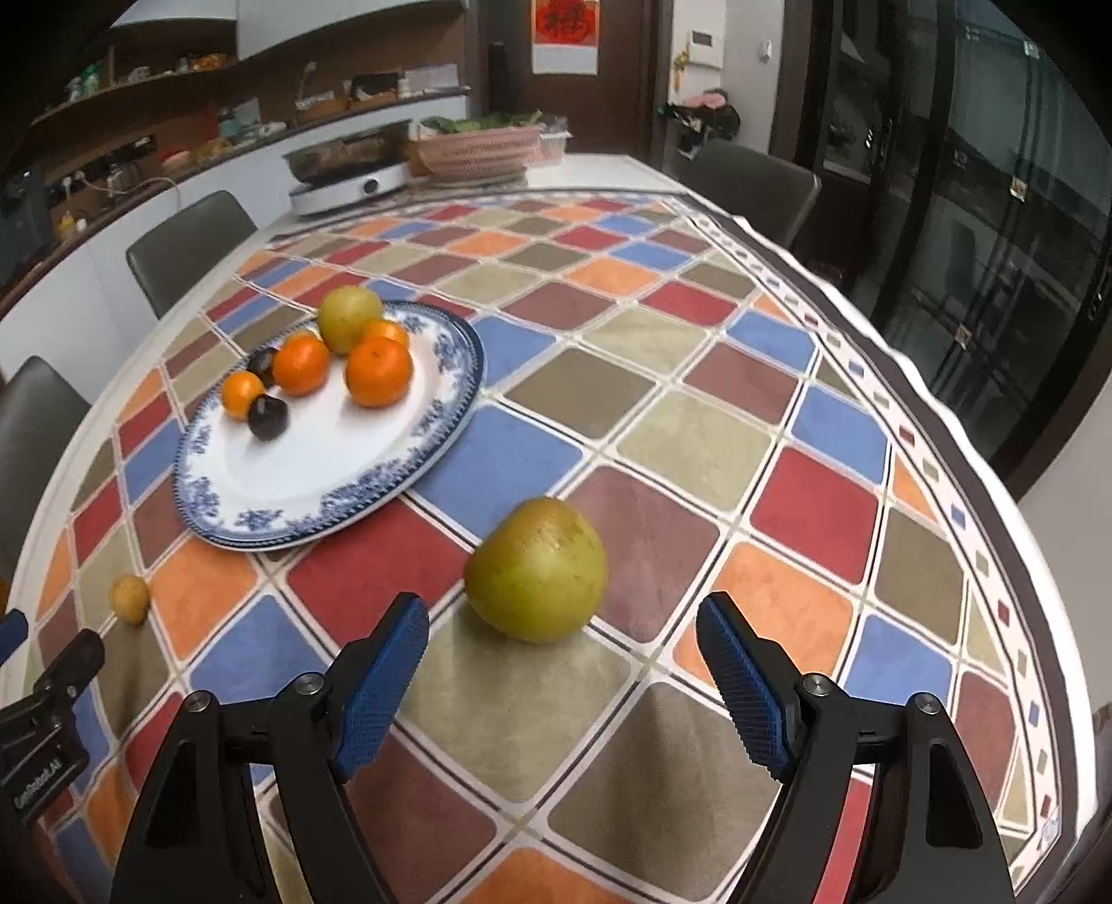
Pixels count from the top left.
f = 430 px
Q: Which direction, left or right, would a camera pan that heads toward the blue-rimmed white plate near (292, 494)?
A: left
Q: Were both items moved onto the same ray from the camera without changing their distances, which would be the occluder, the green pear near (349, 318) or the large green-yellow pear near (537, 569)?
A: the large green-yellow pear
Q: If someone looks at a mirrored copy of this photo, which side, right or left, should they search for the green pear near (349, 318)?
A: right
Q: If the green pear near (349, 318) were slid straight up to the top edge of the photo, would it still be in the left half?
A: yes
